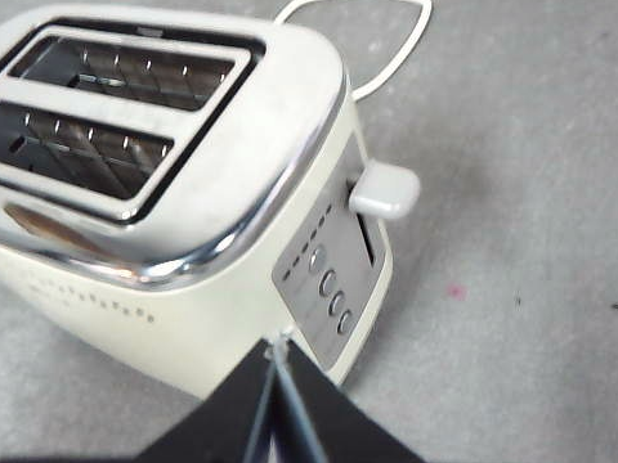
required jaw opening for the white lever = 28 millimeters.
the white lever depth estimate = 261 millimeters.
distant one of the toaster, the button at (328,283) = The button.
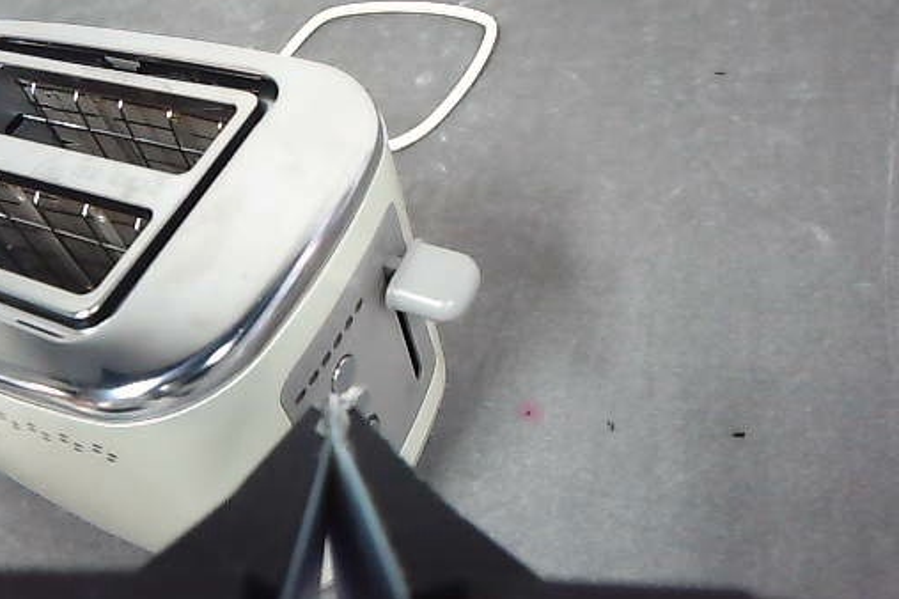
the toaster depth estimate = 231 millimeters.
